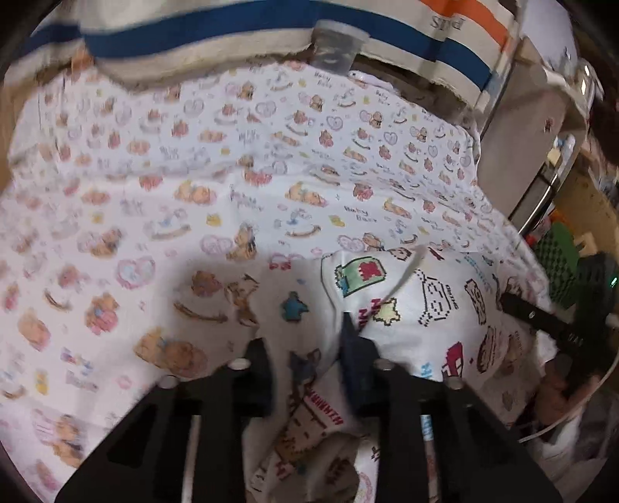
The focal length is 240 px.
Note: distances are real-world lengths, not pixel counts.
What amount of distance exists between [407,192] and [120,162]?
0.477 meters

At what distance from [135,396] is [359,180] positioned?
35.7 cm

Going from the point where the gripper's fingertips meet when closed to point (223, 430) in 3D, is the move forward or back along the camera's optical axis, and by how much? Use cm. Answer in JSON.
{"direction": "back", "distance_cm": 7.9}

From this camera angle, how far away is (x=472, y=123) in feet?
1.544

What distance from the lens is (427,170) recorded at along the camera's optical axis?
0.435 metres

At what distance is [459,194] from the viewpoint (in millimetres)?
508

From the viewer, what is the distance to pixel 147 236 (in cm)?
19.6

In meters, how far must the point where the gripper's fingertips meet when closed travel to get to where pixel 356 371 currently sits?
0.050

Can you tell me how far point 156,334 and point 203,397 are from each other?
0.341ft

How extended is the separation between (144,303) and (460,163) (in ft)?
2.273

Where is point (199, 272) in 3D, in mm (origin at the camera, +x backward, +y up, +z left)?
(-184, -11, 91)

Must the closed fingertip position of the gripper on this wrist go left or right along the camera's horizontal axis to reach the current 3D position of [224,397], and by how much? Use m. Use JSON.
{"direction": "left", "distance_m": 0.028}

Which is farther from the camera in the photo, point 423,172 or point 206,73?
point 423,172

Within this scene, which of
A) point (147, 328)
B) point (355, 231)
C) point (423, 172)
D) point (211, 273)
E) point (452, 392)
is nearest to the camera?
point (452, 392)

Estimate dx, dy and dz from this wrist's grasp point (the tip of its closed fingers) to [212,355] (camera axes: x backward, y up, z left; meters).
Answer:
(-0.005, -0.027, 0.062)

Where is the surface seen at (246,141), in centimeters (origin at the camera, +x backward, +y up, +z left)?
(-33.0, 18.3, 9.7)

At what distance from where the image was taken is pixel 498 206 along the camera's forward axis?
1.504ft

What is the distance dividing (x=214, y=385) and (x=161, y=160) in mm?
353

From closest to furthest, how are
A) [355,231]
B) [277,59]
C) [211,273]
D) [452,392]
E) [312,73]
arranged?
[452,392]
[211,273]
[355,231]
[277,59]
[312,73]

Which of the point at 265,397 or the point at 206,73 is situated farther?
the point at 206,73

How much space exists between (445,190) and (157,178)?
21.87 inches

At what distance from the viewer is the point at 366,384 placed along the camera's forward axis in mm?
79

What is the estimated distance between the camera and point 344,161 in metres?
0.356

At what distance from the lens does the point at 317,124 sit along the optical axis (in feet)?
1.169

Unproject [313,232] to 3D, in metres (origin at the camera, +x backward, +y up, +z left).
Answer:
(-0.237, 0.026, -0.005)

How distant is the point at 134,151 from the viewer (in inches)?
10.78

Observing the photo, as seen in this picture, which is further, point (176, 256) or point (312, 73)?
point (312, 73)
